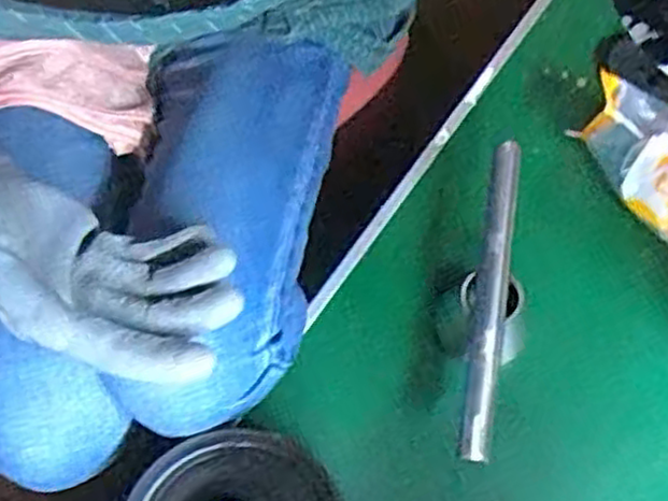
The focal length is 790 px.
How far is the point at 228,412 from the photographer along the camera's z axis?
1.454ft

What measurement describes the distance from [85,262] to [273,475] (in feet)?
0.517

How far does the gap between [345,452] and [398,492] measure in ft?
0.143

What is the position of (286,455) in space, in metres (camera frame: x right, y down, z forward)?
(-0.027, 0.116, 0.447)

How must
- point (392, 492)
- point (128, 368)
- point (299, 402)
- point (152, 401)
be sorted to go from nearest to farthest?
point (128, 368) → point (152, 401) → point (392, 492) → point (299, 402)

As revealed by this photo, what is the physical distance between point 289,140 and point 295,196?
0.040 metres

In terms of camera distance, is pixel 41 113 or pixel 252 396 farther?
pixel 41 113

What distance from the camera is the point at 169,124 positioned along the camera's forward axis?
55.6 cm

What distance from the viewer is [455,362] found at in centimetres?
51.3

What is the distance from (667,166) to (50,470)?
1.389ft

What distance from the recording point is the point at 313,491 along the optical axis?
17.31 inches

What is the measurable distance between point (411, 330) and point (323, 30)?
221 millimetres

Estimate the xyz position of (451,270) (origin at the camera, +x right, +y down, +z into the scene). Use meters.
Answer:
(0.083, 0.014, 0.560)

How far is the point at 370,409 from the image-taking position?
52.8cm

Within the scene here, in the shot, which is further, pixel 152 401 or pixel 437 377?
pixel 437 377

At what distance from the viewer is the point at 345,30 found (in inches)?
22.87

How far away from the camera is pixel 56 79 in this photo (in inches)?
20.06

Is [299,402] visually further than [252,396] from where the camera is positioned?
Yes

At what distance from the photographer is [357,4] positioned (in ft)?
1.923

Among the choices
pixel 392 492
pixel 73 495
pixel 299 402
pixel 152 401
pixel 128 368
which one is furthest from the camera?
pixel 73 495

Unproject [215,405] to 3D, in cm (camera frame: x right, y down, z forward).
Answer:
(-6.6, 8.6, 43.6)

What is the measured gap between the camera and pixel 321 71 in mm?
550

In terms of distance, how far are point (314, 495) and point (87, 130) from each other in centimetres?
27.9
